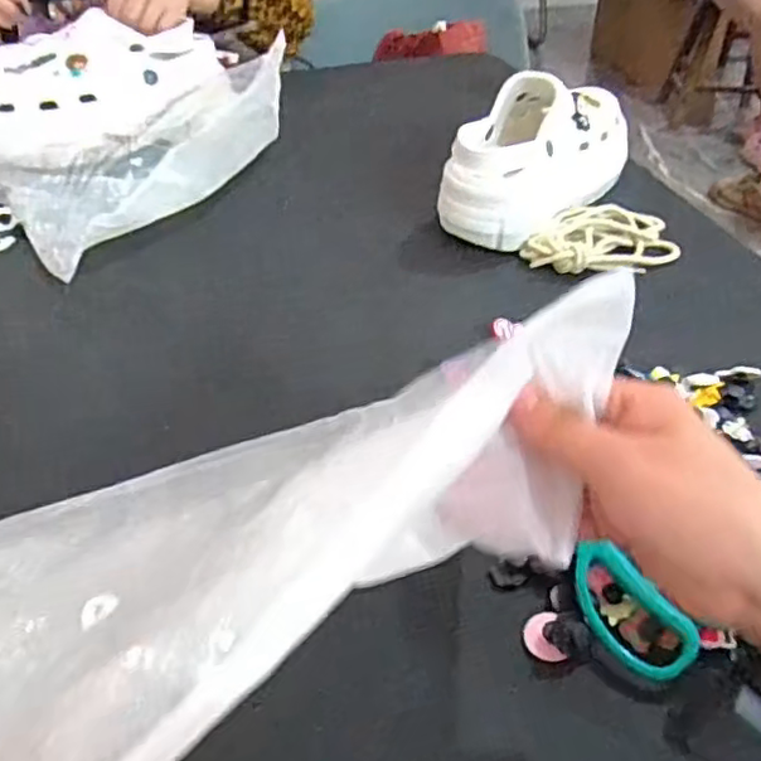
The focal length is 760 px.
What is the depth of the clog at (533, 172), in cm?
70.5
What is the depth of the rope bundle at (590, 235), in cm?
68.3
